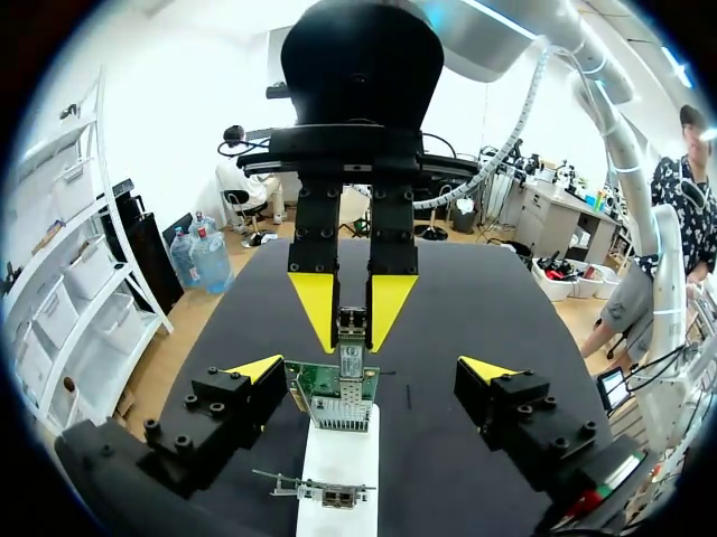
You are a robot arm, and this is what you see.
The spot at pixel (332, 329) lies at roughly 10.6 centimeters from the camera.
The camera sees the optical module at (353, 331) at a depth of 11.3 centimeters.
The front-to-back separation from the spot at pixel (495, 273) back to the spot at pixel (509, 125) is 162.0 centimeters.
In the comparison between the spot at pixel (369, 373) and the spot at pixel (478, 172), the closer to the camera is the spot at pixel (478, 172).
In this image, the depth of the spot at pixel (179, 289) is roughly 143.4 centimeters.
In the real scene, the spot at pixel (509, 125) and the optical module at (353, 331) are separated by 322.9 centimeters, point to point.
